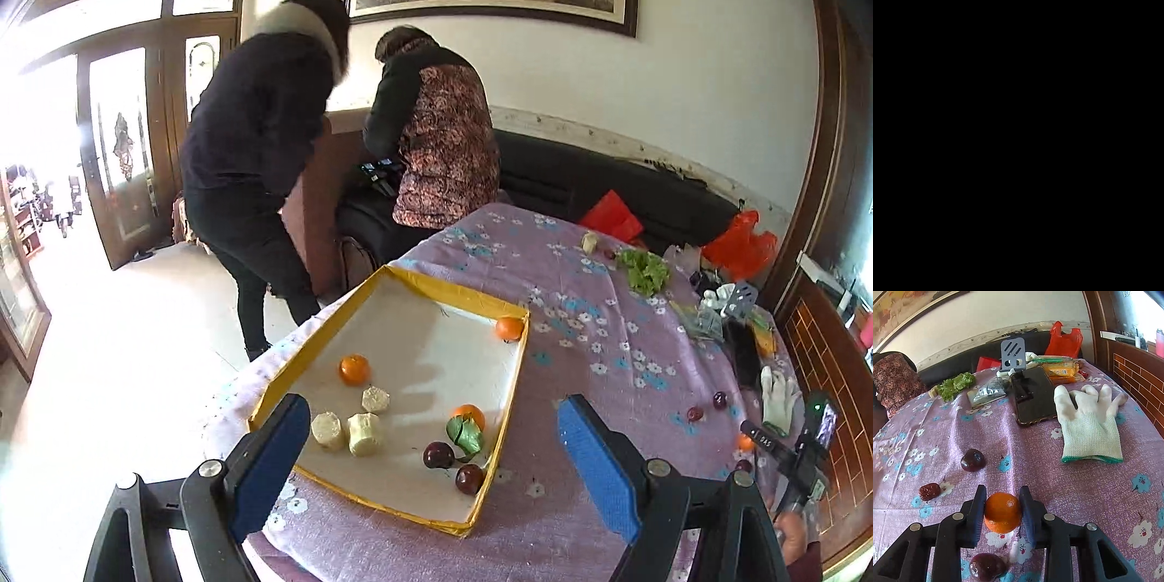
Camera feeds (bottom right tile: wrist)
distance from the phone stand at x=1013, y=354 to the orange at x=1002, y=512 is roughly 30.2 centimeters
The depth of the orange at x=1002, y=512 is 10.0 centimeters.
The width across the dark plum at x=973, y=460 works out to 3.0 centimeters.
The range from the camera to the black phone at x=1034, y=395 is 22.6 centimeters.
